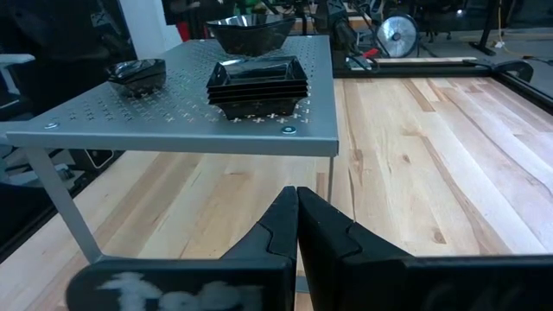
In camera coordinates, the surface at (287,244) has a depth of 63 mm.
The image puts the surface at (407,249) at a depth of 285 mm.
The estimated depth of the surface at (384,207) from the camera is 335 mm.
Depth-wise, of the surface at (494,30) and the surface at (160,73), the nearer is the surface at (160,73).
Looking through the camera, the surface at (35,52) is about 1464 mm away.
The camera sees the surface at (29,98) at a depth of 1616 mm.
